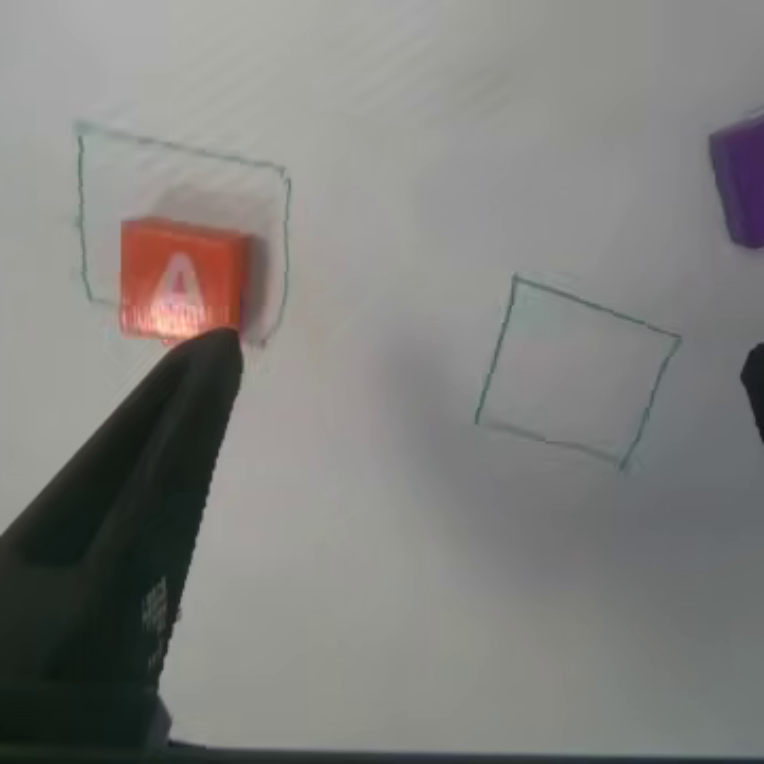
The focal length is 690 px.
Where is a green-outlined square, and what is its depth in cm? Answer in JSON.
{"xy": [544, 359], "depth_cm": 20.1}
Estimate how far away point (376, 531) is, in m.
0.222
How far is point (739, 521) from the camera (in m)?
0.220
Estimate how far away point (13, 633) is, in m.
0.068
